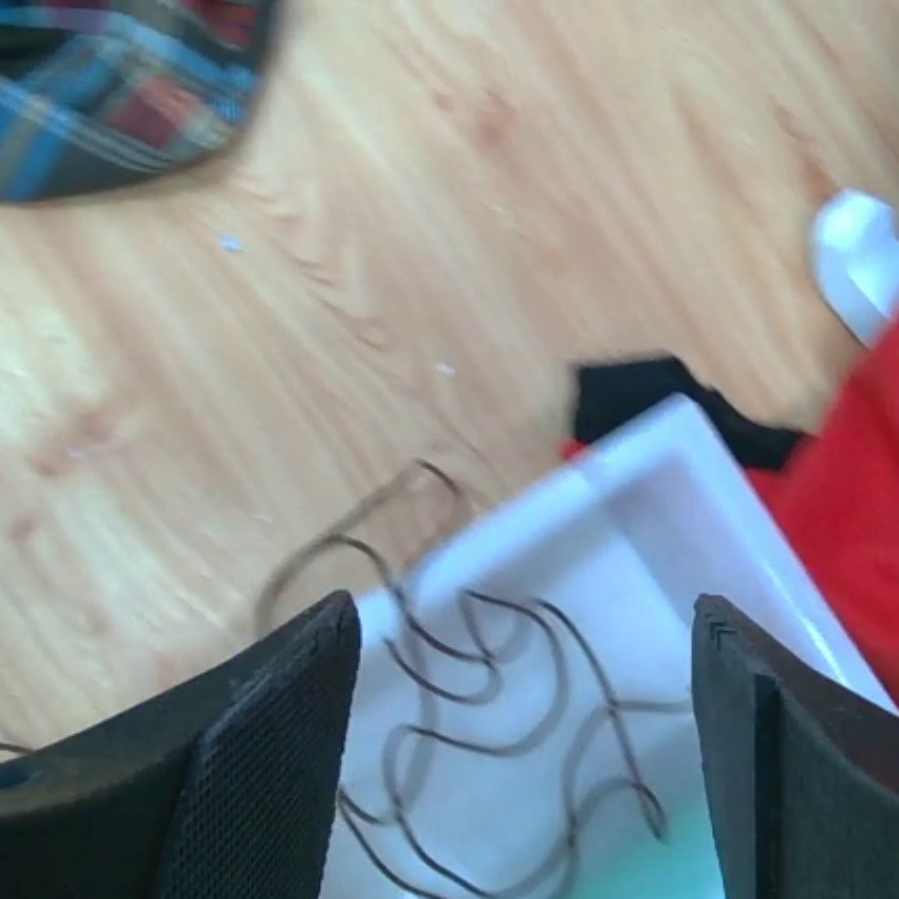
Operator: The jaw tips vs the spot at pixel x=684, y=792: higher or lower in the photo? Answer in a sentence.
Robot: In the photo, the jaw tips appear higher than the spot at pixel x=684, y=792.
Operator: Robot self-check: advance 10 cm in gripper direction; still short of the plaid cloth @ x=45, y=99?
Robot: Yes.
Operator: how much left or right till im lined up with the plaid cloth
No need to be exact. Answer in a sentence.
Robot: Lining my fingers up with the plaid cloth takes a sideways move of 15 cm to the left.
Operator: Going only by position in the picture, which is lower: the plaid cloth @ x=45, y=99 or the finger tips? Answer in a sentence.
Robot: In the picture, the finger tips appear lower than the plaid cloth @ x=45, y=99.
